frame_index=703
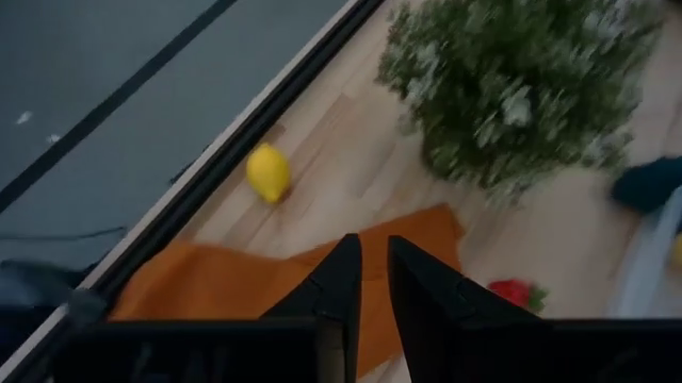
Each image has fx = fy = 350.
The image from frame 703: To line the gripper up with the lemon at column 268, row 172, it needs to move 8 cm left.
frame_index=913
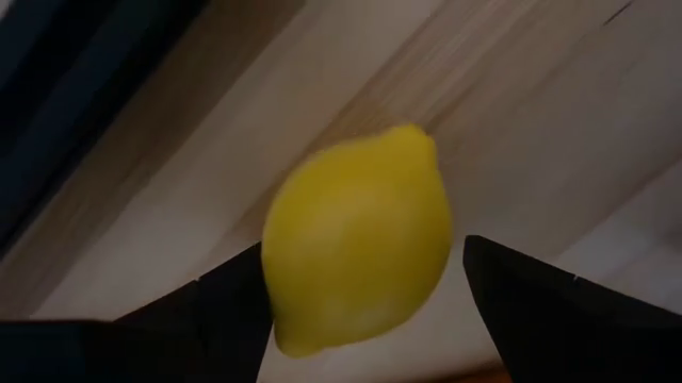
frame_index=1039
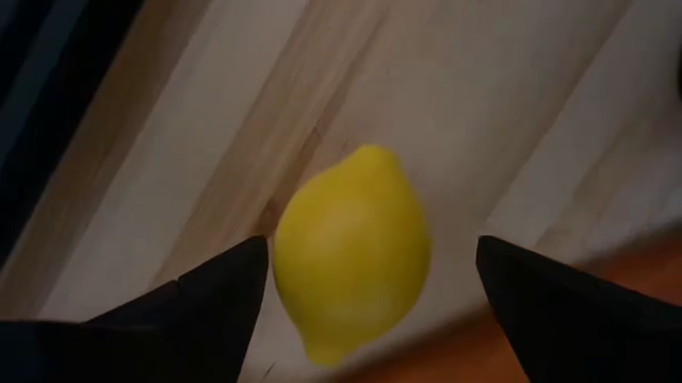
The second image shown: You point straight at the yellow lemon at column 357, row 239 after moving 1 cm left and 2 cm up.
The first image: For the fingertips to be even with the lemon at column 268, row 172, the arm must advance 23 cm.
